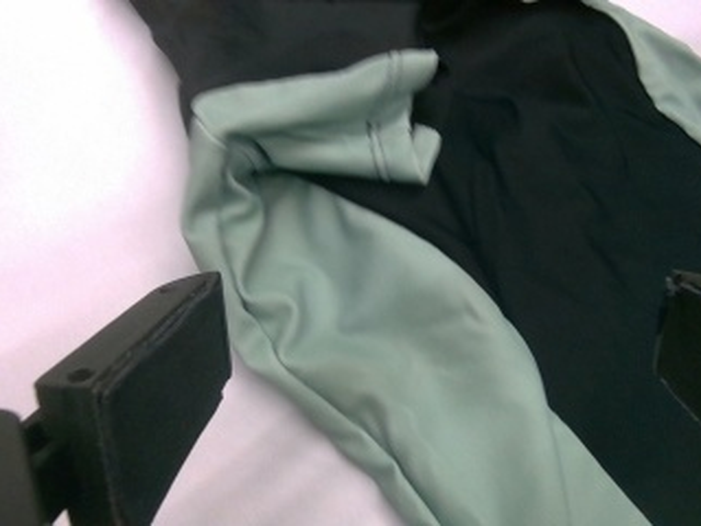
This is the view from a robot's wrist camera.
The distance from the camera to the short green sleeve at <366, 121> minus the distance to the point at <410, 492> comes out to five centimetres.
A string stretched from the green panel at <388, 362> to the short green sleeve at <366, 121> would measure ten centimetres.
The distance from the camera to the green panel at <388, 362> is sixteen centimetres.
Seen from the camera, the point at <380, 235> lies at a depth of eighteen centimetres.
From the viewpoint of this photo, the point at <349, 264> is eighteen centimetres away.
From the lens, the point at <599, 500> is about fifteen centimetres away.
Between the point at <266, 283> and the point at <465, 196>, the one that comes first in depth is the point at <266, 283>.
